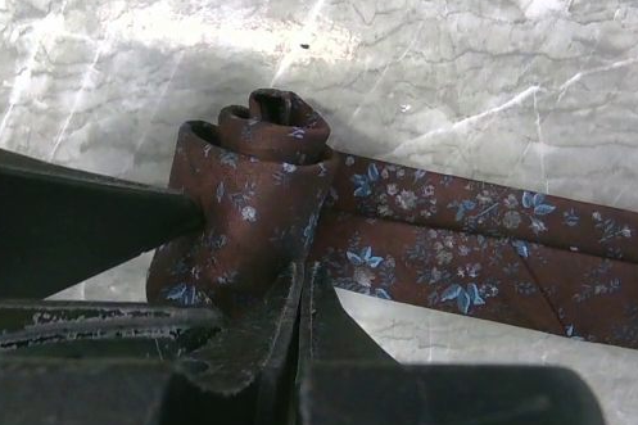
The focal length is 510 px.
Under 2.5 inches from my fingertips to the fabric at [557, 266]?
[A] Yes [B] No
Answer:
[B]
